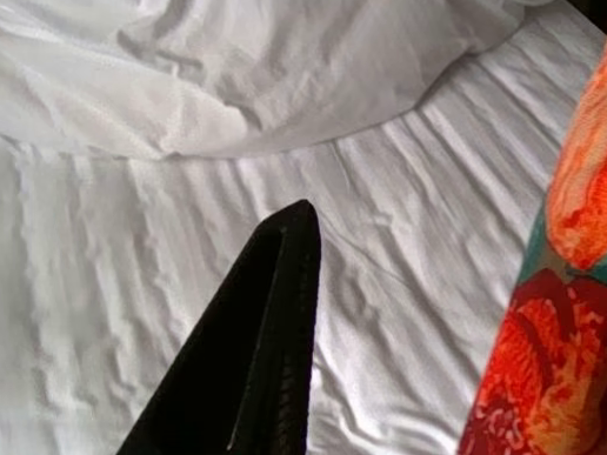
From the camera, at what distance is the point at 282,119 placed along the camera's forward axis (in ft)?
3.045

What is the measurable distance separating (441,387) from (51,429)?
1.161 ft

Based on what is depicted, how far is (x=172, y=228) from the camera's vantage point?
0.895m

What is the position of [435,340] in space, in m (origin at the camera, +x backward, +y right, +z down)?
(-0.724, 0.129, 0.110)

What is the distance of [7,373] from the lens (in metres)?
0.769

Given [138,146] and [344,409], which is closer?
[344,409]

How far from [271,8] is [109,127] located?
243 millimetres

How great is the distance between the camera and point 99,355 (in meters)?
0.771

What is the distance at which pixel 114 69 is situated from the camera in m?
0.926

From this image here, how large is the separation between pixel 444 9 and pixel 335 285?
397 millimetres

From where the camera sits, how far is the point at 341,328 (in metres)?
0.754

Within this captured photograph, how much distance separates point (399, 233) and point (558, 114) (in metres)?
0.295

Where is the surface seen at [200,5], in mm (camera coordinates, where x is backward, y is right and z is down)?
(-901, -114, -254)

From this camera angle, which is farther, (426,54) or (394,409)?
(426,54)

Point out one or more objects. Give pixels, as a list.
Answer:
- sleeve (547, 429)

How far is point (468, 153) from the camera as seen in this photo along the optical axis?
92.0cm

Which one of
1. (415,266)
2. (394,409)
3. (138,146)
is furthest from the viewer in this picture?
(138,146)

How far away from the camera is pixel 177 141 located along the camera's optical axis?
0.943 metres
